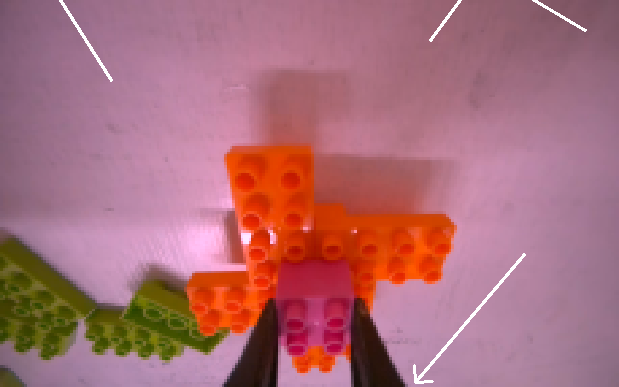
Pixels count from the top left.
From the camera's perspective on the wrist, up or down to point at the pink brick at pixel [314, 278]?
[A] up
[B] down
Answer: [A]
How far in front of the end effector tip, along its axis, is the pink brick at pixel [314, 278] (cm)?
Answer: 0.5 cm
